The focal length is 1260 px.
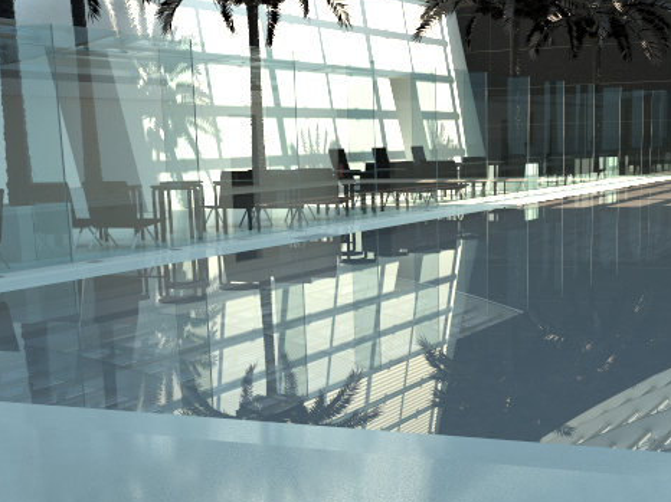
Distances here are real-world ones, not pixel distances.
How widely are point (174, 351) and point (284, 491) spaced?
12.7ft

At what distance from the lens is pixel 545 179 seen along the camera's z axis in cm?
3132

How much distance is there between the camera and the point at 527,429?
5.77m

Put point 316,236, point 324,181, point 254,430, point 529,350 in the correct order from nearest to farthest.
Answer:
1. point 254,430
2. point 529,350
3. point 316,236
4. point 324,181

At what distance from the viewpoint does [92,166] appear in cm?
1542

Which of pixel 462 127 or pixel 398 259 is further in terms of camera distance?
pixel 462 127

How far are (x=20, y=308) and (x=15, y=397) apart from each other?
4.24 m

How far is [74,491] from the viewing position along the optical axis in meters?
4.77

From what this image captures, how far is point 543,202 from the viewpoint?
27.3m

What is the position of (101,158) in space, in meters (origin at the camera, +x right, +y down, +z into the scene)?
(-2.79, -1.06, 15.57)

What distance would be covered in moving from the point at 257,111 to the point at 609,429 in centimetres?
1367

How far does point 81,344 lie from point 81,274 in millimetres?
5200

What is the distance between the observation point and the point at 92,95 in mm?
15452

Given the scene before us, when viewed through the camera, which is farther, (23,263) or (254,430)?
(23,263)

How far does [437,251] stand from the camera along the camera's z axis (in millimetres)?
15731

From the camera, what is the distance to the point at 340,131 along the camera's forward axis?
69.9 ft

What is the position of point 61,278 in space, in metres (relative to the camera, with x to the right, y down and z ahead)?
(-2.90, 0.31, 13.58)

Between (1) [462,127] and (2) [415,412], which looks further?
(1) [462,127]

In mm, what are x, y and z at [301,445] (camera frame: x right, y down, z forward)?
(-151, 853, 5506)

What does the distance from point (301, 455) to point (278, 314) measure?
4964 mm

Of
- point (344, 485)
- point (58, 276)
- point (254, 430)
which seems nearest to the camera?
point (344, 485)

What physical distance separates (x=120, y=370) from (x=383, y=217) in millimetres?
14800

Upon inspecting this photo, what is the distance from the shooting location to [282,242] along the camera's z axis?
17797 millimetres
